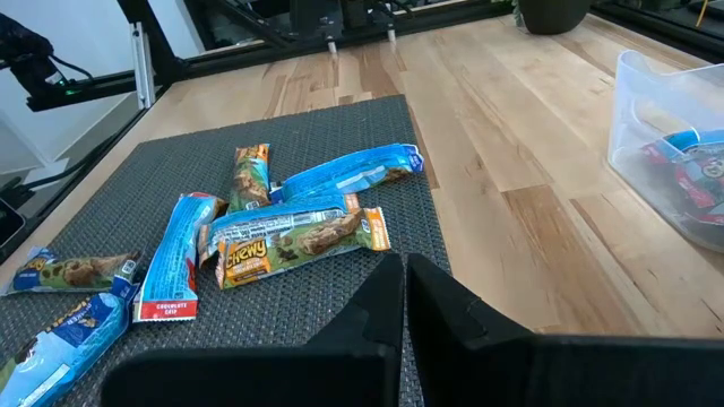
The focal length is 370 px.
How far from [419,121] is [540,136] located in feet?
0.400

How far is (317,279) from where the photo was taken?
24.9cm

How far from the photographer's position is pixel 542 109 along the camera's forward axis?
37.7 centimetres

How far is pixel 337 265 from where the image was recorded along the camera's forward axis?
25.6 centimetres

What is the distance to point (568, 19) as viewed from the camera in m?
0.515

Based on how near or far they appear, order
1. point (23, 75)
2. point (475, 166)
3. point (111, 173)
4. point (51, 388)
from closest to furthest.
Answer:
point (51, 388) → point (475, 166) → point (111, 173) → point (23, 75)

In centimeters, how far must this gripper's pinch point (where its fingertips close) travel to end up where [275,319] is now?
14.6

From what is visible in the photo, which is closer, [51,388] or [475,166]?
[51,388]

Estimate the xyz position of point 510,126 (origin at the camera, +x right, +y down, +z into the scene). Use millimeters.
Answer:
(145, -77, 362)

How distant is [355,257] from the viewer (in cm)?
25.9

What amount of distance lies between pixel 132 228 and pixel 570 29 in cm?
60.9

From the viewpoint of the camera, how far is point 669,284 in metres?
0.204

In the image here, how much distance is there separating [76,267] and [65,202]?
0.561ft

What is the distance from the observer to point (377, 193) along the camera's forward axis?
0.312 m

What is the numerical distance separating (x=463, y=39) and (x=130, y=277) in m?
0.557

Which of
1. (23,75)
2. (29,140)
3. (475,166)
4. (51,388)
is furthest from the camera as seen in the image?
(29,140)

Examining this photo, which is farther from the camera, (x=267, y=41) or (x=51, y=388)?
(x=267, y=41)

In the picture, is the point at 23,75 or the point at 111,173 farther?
the point at 23,75

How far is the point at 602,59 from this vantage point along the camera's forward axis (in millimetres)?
444

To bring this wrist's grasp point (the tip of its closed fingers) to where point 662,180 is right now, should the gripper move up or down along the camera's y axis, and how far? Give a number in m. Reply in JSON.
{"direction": "up", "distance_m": 0.035}

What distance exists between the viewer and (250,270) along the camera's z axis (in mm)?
253

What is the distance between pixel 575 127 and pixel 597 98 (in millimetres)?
66

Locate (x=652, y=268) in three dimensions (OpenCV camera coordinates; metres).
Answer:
(0.168, 0.037, 0.213)

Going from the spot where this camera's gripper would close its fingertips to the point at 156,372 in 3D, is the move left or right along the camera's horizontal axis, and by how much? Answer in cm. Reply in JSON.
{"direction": "left", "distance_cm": 3.1}

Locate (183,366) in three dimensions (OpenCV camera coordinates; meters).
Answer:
(-0.018, 0.016, 0.036)

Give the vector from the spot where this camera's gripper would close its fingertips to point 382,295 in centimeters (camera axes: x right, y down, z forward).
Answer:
(-0.6, 0.0, -3.2)

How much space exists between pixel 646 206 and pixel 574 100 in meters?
0.172
